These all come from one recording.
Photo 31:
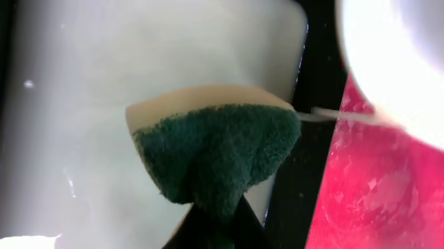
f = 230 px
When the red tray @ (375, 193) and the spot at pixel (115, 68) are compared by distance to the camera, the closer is the spot at pixel (115, 68).
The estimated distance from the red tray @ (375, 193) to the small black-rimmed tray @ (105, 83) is 29.0 cm.
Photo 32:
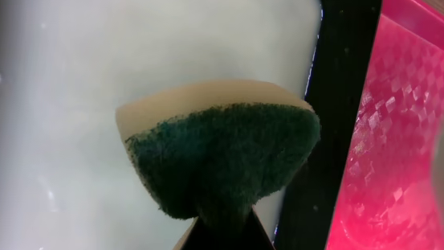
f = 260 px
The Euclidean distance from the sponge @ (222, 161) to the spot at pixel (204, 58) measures 8.7 cm.
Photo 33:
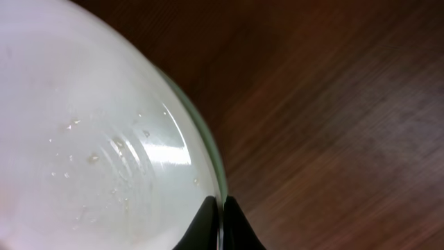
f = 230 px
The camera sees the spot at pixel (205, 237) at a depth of 6.1 cm.
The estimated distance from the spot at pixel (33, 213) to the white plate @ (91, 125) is 7.5 cm.
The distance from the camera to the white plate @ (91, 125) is 12.7 cm.
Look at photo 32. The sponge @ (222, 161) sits 7.3 cm from the camera.
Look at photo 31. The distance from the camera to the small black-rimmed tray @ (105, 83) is 12.2 cm.
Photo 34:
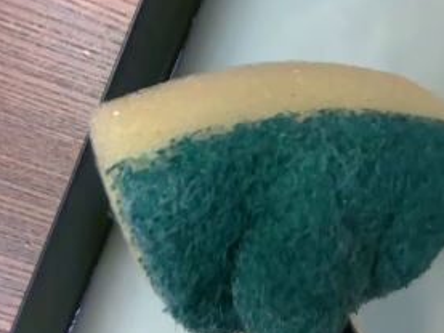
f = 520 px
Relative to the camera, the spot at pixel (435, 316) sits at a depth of 18.9 cm.
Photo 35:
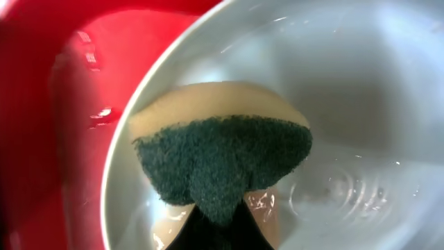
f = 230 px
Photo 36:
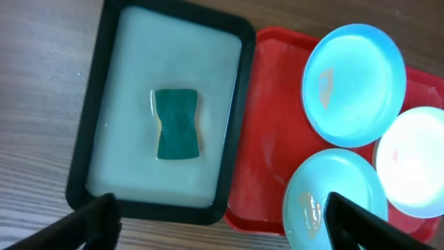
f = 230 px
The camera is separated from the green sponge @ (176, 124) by 28.2 cm.
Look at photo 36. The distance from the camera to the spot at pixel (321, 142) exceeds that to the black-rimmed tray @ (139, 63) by 6.2 cm.
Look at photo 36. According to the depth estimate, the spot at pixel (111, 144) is 28.9 cm from the camera.
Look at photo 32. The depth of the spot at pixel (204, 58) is 14.5 cm.
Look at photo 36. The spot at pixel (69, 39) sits 28.1 cm from the camera.
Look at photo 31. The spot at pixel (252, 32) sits 15.4 cm from the camera.
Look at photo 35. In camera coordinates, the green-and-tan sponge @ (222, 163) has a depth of 7.1 cm.
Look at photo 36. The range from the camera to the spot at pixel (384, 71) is 36.3 cm.
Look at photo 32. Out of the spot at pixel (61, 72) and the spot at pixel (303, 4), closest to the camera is the spot at pixel (61, 72).
